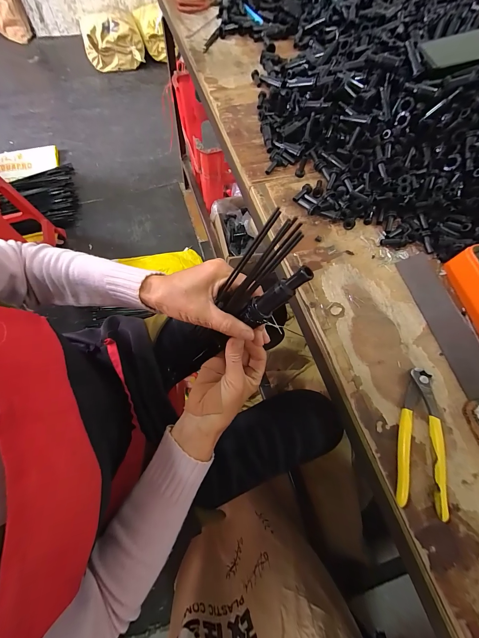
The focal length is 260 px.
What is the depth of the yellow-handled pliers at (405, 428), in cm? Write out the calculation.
Edge pixels: (430, 374), (440, 519)
Real size across the view ≈ 18.2 cm
Size in the image = sqrt((440 - 430)^2 + (519 - 374)^2) = 145 px
Depth = focal length * real size / size in the image = 260 * 18.2 / 145 = 32.6 cm
